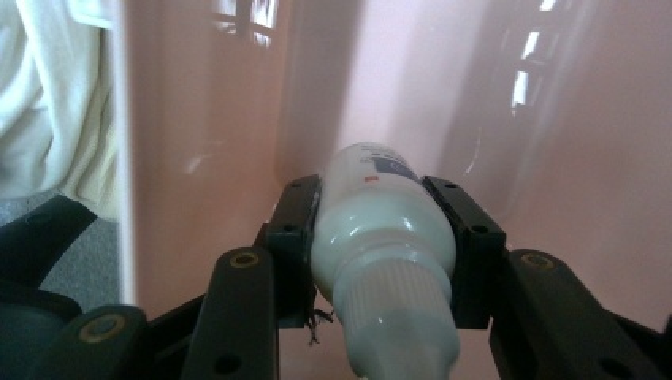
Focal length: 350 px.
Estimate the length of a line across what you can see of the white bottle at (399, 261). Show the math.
Real size ≈ 3.1 cm
Endpoints: (311, 265), (453, 260)
Apparent size = √((453 - 311)² + (265 - 260)²) = 142 px
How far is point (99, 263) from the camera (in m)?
1.007
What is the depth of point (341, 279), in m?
0.067
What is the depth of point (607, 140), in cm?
17.8
